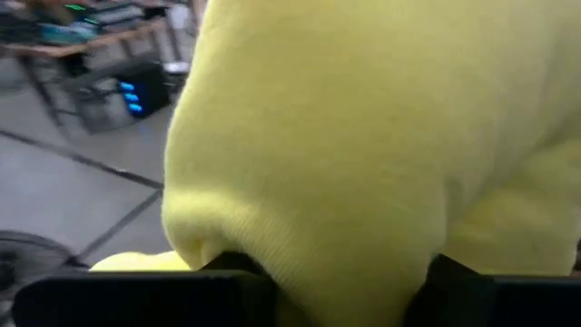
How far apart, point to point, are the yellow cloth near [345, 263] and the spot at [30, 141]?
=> about 4.20 metres
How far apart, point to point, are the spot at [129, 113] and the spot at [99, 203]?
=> about 1.53 metres
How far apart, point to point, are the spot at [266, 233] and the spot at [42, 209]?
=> about 2.87 metres
